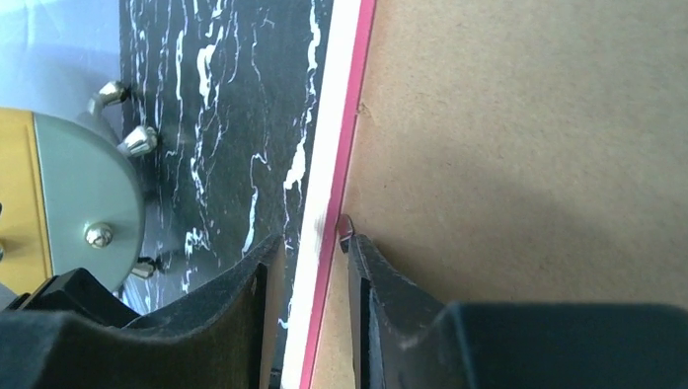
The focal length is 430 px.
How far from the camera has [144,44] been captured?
39.1cm

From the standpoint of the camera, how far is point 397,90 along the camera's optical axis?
0.138 metres

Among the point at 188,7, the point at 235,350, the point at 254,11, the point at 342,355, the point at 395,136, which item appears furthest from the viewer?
the point at 188,7

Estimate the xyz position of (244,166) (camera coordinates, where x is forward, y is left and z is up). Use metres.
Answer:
(0.251, 0.059, 0.017)

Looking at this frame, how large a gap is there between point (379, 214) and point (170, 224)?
0.994 ft

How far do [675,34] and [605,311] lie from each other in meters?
0.072

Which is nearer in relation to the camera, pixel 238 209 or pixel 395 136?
pixel 395 136

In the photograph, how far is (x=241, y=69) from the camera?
0.781 feet

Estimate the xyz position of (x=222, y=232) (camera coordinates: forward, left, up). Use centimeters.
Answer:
(29.3, 8.4, -2.6)

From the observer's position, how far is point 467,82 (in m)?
0.117

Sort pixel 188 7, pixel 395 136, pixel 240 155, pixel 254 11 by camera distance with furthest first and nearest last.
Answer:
pixel 188 7 → pixel 240 155 → pixel 254 11 → pixel 395 136

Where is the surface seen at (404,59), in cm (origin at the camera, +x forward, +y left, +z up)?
(13.5, -1.9, 4.2)

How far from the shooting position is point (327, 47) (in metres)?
0.166

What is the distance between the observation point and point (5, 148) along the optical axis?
30.4 cm

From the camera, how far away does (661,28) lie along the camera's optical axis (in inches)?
3.19

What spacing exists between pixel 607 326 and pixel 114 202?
1.330ft

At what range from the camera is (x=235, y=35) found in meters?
0.239

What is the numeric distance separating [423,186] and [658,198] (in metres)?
0.062

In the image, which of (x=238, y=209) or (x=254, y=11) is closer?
(x=254, y=11)

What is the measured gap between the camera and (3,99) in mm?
456

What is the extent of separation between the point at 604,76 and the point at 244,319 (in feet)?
0.306

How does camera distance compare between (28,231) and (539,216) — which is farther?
(28,231)

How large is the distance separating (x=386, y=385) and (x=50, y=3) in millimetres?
541
